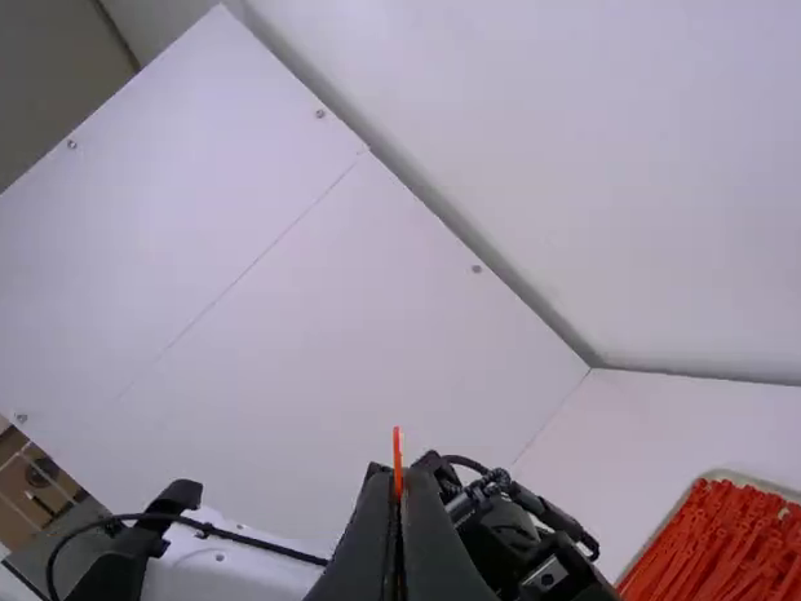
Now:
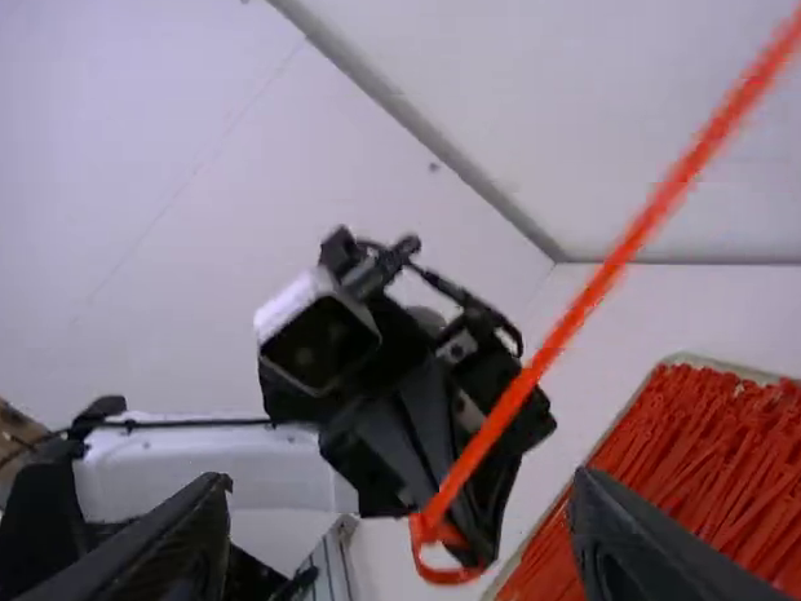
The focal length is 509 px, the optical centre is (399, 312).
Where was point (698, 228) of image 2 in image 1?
[734, 345]
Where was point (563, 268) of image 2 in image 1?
[598, 373]
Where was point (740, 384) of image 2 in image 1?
[786, 507]
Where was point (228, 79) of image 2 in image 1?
[296, 181]
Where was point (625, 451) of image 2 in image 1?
[665, 567]
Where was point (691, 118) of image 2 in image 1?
[725, 245]
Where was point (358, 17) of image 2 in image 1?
[418, 136]
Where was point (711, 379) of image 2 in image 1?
[754, 499]
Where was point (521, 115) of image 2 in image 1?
[563, 230]
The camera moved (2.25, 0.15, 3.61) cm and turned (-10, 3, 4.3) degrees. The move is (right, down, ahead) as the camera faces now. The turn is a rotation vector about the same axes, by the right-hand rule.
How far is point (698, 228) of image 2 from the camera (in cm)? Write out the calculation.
Match in image 1: (734, 345)
Lens distortion: small
With the camera's turn undone = (734, 345) rotated by (10, -3, -4.3) degrees = (698, 233)
Shift in y = 233 - 228 = 5 px, too small to triangulate
Depth by eye ≈ 61.5 cm
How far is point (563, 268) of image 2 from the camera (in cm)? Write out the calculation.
Match in image 1: (598, 373)
Lens distortion: small
With the camera's turn undone = (598, 373) rotated by (10, -3, -4.3) degrees = (568, 270)
Shift in x = 568 - 563 = 5 px, too small to triangulate
Depth by eye ≈ 94.5 cm
